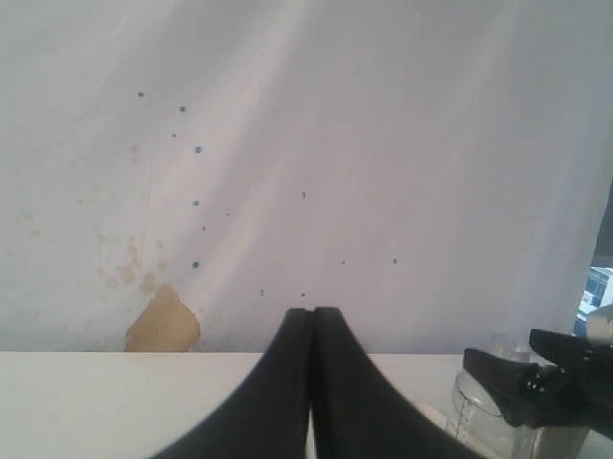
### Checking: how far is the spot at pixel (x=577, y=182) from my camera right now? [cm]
88.5 centimeters

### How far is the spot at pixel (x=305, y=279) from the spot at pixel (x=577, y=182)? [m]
0.538 meters

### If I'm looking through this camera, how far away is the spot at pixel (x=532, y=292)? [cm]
93.8 centimeters

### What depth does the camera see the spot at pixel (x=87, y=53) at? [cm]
64.9 centimeters

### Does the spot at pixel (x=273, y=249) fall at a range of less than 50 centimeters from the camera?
nope

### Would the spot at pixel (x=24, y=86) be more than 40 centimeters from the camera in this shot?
yep

